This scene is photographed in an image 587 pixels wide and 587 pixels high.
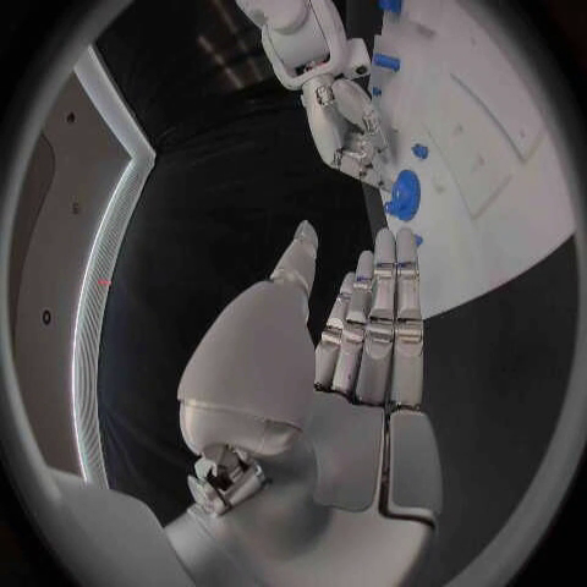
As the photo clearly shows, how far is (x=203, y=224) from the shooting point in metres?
1.132

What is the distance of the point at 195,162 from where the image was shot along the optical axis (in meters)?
1.141

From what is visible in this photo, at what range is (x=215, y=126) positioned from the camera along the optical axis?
118.4cm

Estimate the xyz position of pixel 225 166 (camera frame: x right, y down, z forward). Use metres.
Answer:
(-0.587, -0.853, 1.164)

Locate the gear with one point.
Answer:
(401, 195)

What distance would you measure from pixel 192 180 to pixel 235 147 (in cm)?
43.5

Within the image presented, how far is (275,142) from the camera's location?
1.203 meters

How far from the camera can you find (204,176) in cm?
114.5

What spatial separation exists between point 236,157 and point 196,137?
53.5 centimetres

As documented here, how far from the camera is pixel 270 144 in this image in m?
1.199

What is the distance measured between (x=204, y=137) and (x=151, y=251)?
97.1 centimetres

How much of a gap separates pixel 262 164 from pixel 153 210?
1033 millimetres

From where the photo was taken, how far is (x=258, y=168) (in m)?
1.185

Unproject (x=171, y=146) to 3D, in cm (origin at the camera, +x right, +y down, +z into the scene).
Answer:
(-124.3, -119.0, 112.4)

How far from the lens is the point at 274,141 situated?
47.35 inches
